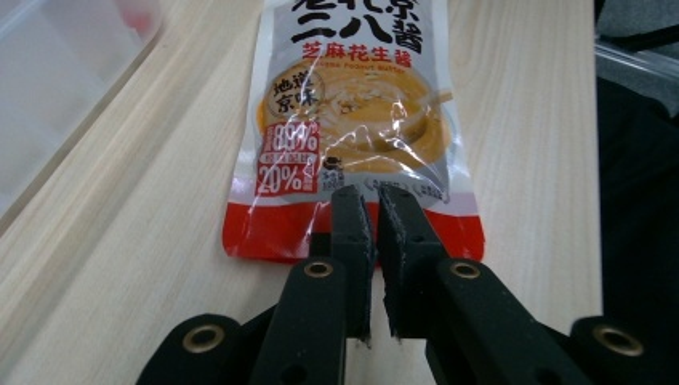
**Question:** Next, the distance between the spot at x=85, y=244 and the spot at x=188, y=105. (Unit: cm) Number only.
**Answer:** 6.7

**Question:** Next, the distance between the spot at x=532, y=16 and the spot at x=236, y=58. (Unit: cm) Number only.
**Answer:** 16.3

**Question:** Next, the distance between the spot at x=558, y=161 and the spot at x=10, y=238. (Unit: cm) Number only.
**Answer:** 21.8

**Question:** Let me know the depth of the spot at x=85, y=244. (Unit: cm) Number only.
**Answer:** 12.1

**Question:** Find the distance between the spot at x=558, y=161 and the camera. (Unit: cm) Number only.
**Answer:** 15.6

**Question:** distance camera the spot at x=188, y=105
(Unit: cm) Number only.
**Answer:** 14.8

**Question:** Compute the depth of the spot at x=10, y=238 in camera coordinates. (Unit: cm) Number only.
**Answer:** 12.0

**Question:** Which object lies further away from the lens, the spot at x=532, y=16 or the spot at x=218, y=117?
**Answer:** spot at x=532, y=16

